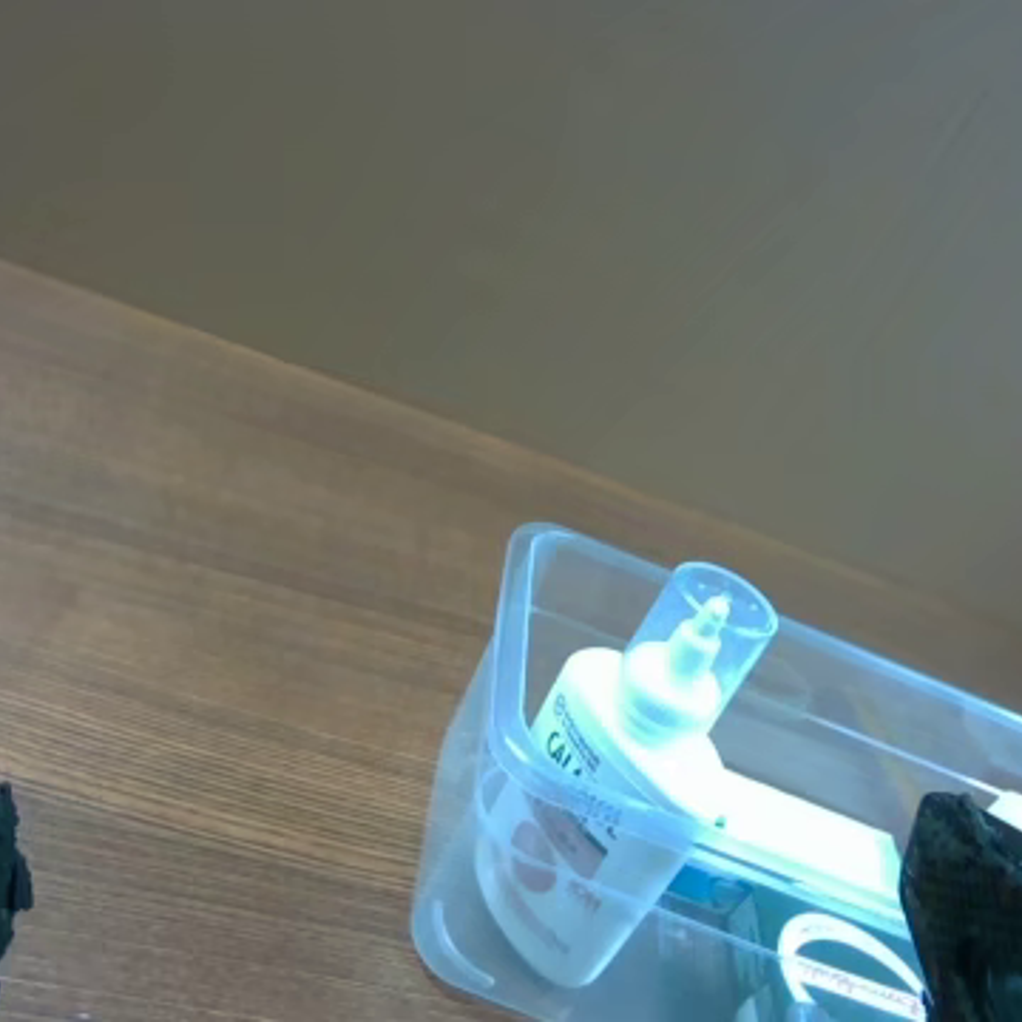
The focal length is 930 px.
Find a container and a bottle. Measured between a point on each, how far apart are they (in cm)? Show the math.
Container: at (847, 733), depth ≈ 36.4 cm
Bottle: at (574, 875), depth ≈ 23.7 cm
Offset across the image ≈ 12.3 cm
Depth offset = 36.4 − 23.7 = 12.7 cm
Straight-line distance = √(offset across the image² + depth offset²) = √(12.3² + 12.7²) = 17.7 cm
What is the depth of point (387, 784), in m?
0.335
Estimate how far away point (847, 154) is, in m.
0.546
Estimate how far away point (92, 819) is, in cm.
27.6
